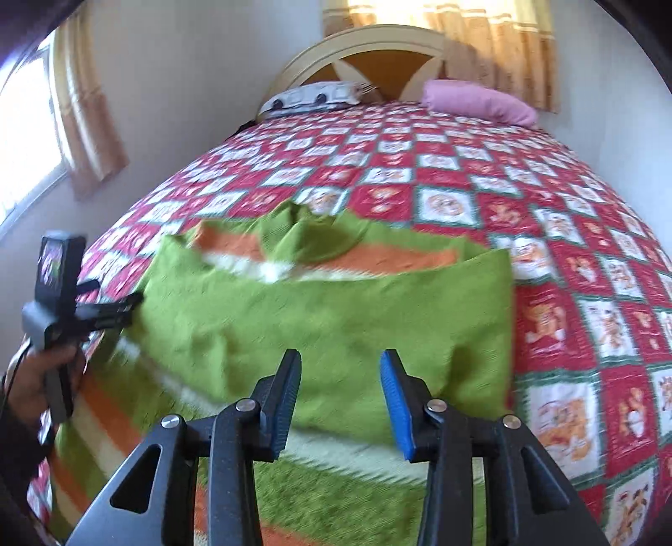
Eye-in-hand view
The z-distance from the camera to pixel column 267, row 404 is 7.8 cm.
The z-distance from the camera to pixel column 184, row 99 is 127.3 cm.
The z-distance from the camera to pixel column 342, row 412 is 13.5 cm.
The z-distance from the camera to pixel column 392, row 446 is 12.5 cm.
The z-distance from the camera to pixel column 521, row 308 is 18.6 cm.
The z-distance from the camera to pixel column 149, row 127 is 109.1 cm.
